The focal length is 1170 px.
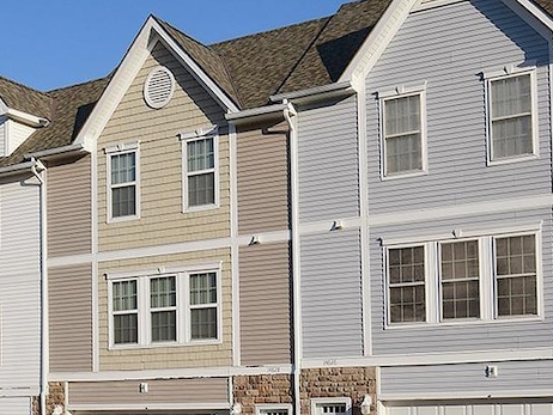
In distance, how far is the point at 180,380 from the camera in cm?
2587

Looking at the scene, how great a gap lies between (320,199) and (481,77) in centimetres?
417

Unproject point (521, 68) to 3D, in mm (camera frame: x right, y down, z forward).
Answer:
(4571, -2587, 22282)

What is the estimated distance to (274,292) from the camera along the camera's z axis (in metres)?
24.8

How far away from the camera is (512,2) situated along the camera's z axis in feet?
73.3

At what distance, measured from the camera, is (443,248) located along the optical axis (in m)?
22.8

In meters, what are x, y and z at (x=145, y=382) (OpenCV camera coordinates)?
(-2.98, 3.97, 26.41)

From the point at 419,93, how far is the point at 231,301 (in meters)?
6.06

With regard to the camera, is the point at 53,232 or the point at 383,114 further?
the point at 53,232

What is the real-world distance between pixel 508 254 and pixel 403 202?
2.41 meters

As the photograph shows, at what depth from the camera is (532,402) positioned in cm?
2169

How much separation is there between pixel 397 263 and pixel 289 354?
311cm

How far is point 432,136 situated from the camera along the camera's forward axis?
23.2 m

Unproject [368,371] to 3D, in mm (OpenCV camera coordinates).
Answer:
(1828, 3275, 23362)

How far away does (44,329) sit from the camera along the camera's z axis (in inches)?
1108

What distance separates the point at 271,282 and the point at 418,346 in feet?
12.0

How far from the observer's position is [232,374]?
25109 millimetres

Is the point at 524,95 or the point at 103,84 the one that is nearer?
the point at 524,95

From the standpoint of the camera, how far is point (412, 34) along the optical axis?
77.7 feet

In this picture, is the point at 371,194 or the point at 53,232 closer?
the point at 371,194

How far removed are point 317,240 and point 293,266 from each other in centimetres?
74
